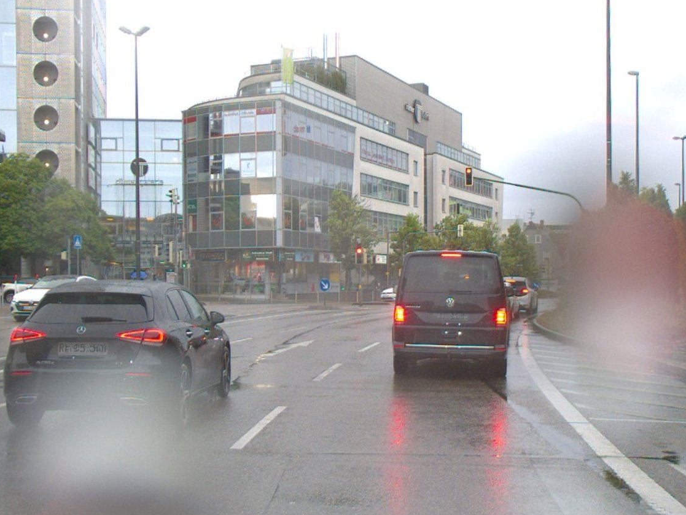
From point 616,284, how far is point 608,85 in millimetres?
14854

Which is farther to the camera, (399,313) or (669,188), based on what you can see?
(669,188)

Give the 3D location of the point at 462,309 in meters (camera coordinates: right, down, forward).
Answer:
(1.85, 0.77, 15.39)

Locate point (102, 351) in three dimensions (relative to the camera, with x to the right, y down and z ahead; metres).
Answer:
(-2.21, 0.82, 9.07)

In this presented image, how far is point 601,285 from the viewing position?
76.8 ft

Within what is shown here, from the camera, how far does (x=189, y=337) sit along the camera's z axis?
9.22m

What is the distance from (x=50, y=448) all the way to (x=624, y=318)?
50.5 ft

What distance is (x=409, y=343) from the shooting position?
15433 millimetres

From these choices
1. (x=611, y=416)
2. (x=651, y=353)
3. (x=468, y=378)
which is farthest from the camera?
(x=651, y=353)

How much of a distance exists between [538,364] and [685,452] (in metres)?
9.04

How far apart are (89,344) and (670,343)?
46.0ft

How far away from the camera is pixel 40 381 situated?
901 centimetres

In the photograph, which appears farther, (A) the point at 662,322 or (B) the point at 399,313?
(A) the point at 662,322

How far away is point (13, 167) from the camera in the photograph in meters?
76.1

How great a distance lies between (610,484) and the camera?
7.43 metres

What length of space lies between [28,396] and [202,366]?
1.61 m

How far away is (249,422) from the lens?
10505 mm

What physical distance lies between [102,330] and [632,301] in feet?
48.6

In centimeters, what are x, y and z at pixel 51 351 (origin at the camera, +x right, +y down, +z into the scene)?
(-272, 84, 923)

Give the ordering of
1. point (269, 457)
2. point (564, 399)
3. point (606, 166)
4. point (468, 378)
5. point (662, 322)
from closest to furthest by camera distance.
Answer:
1. point (269, 457)
2. point (564, 399)
3. point (468, 378)
4. point (662, 322)
5. point (606, 166)

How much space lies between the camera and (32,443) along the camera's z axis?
29.7 feet

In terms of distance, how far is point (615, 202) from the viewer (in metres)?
23.3
